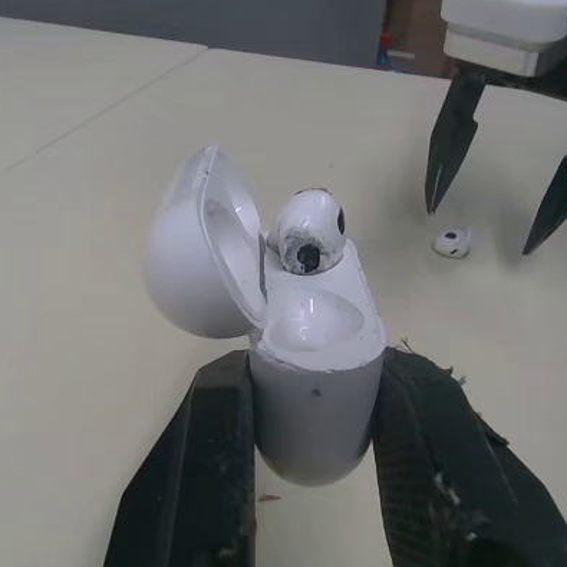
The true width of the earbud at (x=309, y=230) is 12 millimeters.
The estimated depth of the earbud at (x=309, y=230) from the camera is 85 millimeters.
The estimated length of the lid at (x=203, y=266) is 31 millimeters.
